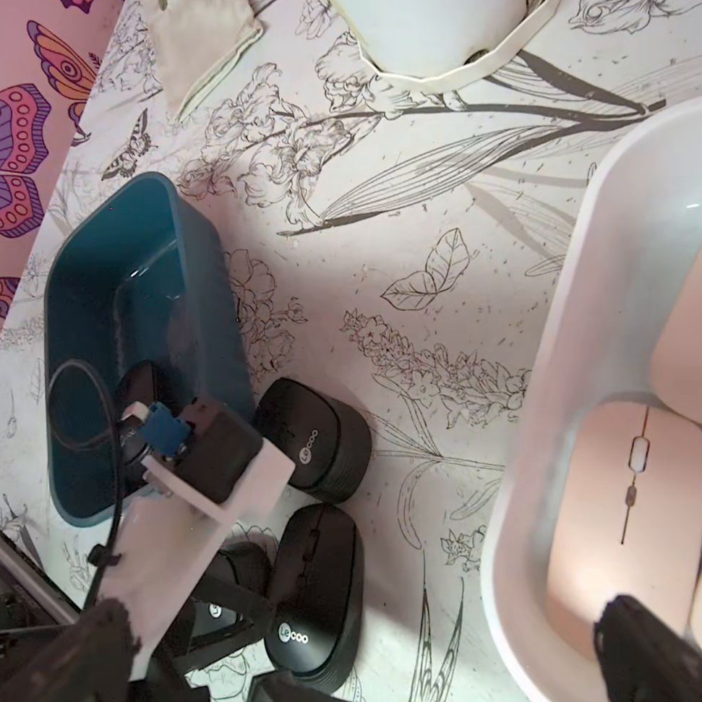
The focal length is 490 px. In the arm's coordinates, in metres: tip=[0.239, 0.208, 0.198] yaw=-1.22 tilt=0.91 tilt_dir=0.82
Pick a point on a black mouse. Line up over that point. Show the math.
Black mouse: pixel (319, 562)
Where the gripper would land: (536, 570)
Gap right in the picture ≈ -0.124 m
Gap up in the picture ≈ -0.001 m
Picture right, in the arm's axes = (cos(yaw), sin(yaw)) = (cos(-1.22), sin(-1.22)) = (0.344, -0.939)
Picture up, in the arm's axes = (-sin(yaw), cos(yaw)) = (0.939, 0.344)
Move = gap right × picture right + gap up × picture up = -0.124 × (0.344, -0.939) + (-0.001) × (0.939, 0.344) = (-0.044, 0.116) m
Goal = tip + move = (0.239, 0.208) + (-0.044, 0.116) = (0.195, 0.324) m
Length of the move = √((-0.044)² + 0.116²) = 0.124 m
Lined up already (within 0.02 m)? 0.124 ≥ 0.02, so no
